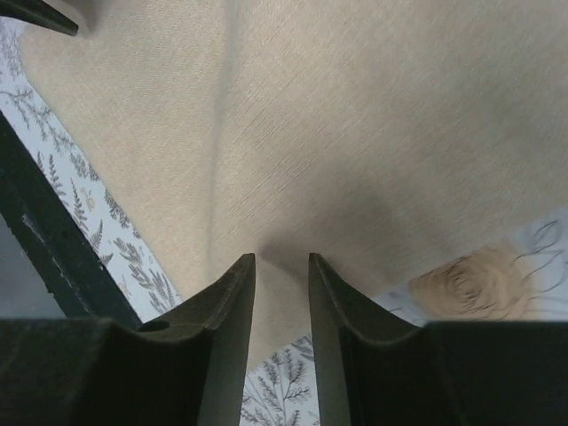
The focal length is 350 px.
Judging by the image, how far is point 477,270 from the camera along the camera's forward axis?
0.134 meters

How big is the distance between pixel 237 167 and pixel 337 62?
71mm

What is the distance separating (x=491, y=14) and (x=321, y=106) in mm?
66

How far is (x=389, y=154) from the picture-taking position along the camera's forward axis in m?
0.140

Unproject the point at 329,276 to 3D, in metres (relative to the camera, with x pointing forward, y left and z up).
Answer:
(0.113, -0.015, -0.019)

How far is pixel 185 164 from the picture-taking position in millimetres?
200

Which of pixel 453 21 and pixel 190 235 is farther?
pixel 190 235

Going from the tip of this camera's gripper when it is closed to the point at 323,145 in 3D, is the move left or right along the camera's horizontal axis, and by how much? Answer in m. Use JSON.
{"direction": "right", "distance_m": 0.019}

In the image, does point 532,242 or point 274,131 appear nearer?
point 532,242

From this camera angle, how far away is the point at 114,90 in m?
0.210

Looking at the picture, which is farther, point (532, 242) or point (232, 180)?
point (232, 180)

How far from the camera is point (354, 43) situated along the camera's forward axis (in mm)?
134

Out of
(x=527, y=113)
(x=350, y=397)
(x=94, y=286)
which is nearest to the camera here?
(x=350, y=397)

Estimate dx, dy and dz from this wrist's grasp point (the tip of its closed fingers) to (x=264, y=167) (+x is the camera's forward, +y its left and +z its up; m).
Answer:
(0.023, 0.009, 0.044)

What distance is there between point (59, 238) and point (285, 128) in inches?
10.62

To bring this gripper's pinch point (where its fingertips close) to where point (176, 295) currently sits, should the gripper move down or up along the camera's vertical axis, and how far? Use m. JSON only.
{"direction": "down", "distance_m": 0.036}

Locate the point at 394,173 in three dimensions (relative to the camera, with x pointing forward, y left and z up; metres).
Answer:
(0.142, -0.045, 0.018)

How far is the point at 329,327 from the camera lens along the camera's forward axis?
72 mm

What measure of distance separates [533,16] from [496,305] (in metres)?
0.100

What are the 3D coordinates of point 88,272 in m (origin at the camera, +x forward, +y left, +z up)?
(0.311, 0.176, -0.050)

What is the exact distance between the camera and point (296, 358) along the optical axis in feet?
0.662

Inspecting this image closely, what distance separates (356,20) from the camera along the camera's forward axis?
132 mm

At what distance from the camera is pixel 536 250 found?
0.122 m

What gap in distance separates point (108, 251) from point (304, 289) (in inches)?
7.02

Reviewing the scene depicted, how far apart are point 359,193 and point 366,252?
0.093ft

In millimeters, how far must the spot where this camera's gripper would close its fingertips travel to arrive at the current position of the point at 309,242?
29

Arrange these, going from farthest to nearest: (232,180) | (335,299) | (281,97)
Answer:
(232,180) → (281,97) → (335,299)
